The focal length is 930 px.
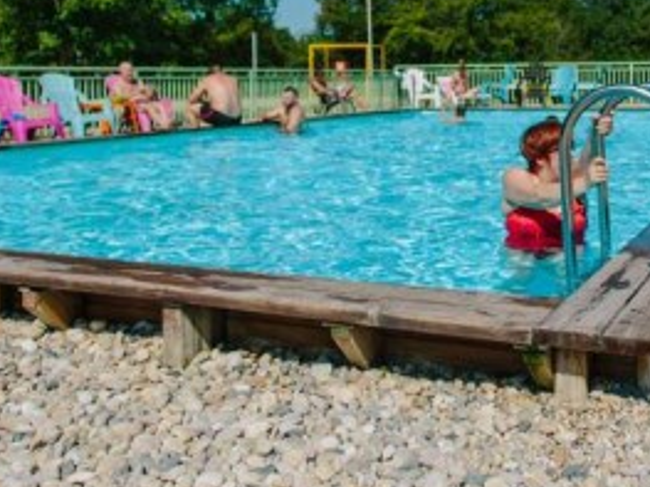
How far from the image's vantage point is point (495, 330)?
11.0 ft

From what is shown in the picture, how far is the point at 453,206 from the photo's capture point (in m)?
10.2

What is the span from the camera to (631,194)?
1059 cm

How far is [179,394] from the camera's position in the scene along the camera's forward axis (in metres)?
3.75

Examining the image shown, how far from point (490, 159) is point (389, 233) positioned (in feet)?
18.6

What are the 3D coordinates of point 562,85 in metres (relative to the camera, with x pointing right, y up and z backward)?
(6.66, 4.43, -25.18)

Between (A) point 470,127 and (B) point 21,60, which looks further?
(B) point 21,60

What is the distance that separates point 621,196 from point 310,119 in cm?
1128

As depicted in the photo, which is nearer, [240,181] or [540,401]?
[540,401]

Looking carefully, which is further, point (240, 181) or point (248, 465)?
point (240, 181)

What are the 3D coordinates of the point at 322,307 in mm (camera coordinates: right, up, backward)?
(-2, -244, -3677)

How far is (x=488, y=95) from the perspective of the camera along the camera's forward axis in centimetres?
2680

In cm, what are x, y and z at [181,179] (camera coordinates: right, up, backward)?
(-184, 86, -1235)

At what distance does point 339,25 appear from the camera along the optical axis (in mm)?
55495

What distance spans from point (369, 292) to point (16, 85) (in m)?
12.3

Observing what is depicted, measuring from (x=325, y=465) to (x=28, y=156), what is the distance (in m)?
11.1

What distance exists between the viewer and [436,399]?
355cm

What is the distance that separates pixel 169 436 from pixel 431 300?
1.11m

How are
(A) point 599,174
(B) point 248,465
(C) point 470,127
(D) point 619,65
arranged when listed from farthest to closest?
(D) point 619,65 > (C) point 470,127 > (A) point 599,174 > (B) point 248,465

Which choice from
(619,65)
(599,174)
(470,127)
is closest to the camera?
(599,174)

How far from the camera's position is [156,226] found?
936cm

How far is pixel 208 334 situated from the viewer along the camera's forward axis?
4119mm

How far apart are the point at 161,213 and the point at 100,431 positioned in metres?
6.66
